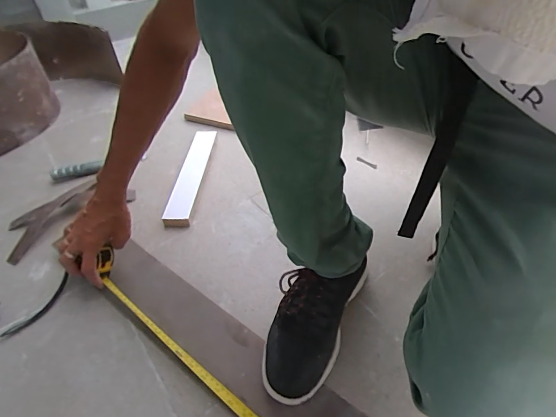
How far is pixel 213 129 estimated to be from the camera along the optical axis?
36.46 inches

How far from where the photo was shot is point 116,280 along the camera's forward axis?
582 mm

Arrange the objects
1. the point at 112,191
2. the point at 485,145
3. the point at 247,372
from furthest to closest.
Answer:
the point at 112,191
the point at 247,372
the point at 485,145

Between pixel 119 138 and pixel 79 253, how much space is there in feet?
0.679

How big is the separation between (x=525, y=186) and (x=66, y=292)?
65.7cm

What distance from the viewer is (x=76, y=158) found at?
3.214ft

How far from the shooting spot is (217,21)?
0.235 m

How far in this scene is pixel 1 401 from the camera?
0.472 metres

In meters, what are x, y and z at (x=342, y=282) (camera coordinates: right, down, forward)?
(0.090, 0.102, 0.484)

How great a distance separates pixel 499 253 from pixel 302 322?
257 mm

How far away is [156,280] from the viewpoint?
23.36 inches

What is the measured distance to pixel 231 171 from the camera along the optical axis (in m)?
0.809

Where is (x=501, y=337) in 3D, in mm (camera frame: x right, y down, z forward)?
(163, 94, 254)

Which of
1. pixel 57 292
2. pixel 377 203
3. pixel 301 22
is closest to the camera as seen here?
pixel 301 22

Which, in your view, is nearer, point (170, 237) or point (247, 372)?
point (247, 372)

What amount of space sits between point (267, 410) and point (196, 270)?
0.827 feet

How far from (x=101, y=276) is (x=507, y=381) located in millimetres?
561

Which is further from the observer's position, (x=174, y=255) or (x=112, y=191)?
(x=174, y=255)

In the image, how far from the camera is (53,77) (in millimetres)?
1414

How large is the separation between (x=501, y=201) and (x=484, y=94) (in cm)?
11.4

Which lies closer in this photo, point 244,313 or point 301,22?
point 301,22

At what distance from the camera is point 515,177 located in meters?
0.325

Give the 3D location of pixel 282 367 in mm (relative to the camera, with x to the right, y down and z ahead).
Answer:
(6, 202, 443)
